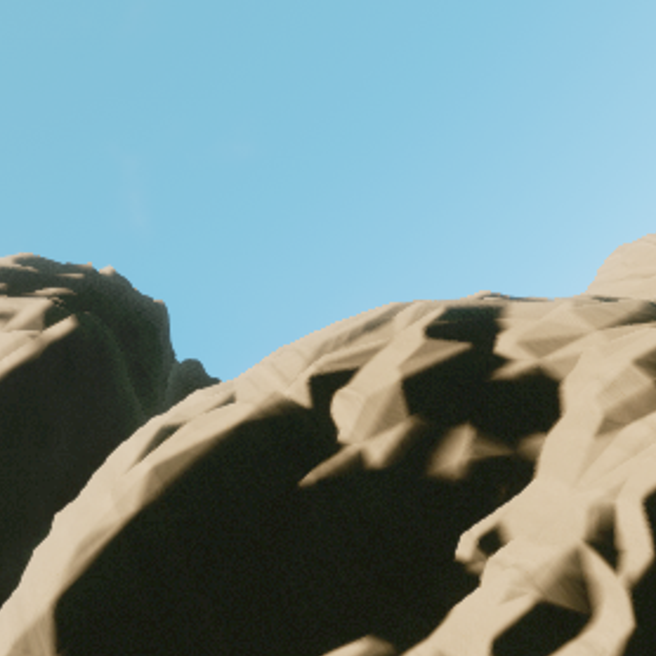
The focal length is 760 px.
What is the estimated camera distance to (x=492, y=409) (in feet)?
46.9

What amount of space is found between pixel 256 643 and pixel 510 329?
753cm

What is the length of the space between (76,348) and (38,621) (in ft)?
73.1

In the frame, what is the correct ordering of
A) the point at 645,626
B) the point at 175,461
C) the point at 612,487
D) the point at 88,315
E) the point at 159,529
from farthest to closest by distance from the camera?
the point at 88,315 → the point at 175,461 → the point at 159,529 → the point at 612,487 → the point at 645,626

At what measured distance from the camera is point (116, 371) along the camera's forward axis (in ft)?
114

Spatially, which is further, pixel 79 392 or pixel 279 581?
pixel 79 392

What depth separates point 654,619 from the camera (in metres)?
10.5

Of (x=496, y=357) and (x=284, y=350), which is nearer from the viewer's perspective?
(x=496, y=357)

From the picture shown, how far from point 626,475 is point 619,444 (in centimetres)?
82

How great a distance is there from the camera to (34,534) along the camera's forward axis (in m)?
28.1

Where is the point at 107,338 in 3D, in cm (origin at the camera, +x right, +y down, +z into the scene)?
(-1035, 41, 3438)

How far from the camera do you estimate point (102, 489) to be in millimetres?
14125

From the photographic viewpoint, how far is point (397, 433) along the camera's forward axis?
1404 centimetres

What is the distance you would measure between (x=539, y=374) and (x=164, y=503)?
7123 mm

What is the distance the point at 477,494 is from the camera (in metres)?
13.5

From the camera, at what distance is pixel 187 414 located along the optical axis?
15.7 m

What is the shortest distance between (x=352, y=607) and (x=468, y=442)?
11.2ft

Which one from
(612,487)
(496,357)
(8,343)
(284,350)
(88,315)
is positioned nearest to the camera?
(612,487)

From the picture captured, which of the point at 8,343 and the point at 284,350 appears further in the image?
the point at 8,343

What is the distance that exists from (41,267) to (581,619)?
4206 centimetres

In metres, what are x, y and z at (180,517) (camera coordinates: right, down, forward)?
(-2.52, 3.04, 12.85)

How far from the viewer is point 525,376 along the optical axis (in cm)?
1473

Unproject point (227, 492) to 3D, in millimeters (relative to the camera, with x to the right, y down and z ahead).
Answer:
(-1810, 2707, 13364)
